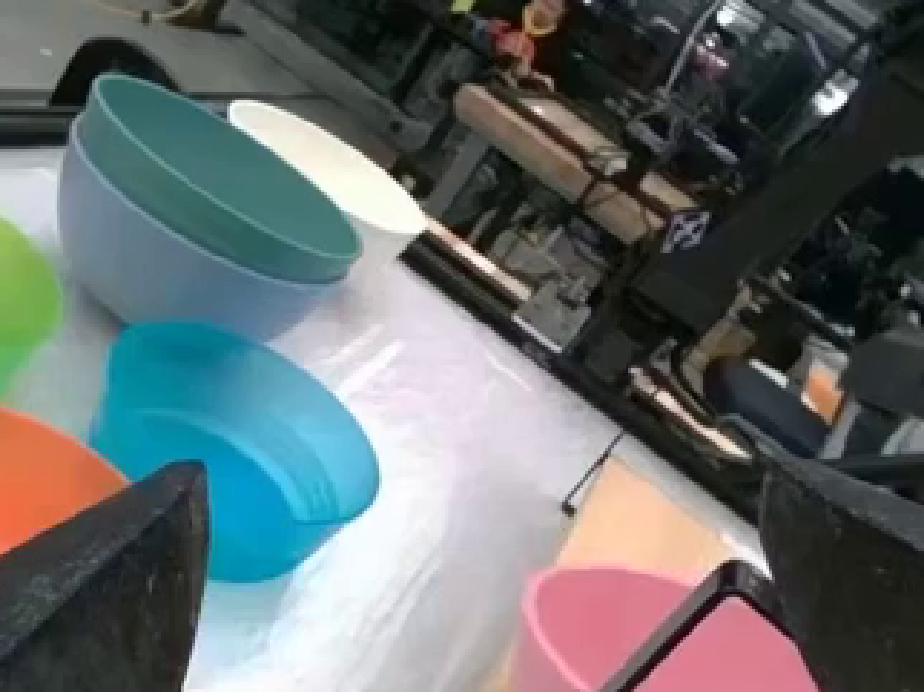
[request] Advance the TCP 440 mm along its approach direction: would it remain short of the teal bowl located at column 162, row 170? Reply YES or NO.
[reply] NO
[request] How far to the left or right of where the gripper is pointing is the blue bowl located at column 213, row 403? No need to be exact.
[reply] Left by 94 mm
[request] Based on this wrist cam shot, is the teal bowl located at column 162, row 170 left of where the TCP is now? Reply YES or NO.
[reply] YES
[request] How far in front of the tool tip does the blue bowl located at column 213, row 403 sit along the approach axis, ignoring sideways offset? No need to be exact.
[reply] 272 mm
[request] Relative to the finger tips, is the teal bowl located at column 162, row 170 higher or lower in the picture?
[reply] Higher
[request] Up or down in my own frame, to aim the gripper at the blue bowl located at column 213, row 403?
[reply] Down
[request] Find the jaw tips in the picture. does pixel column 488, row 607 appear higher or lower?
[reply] Lower
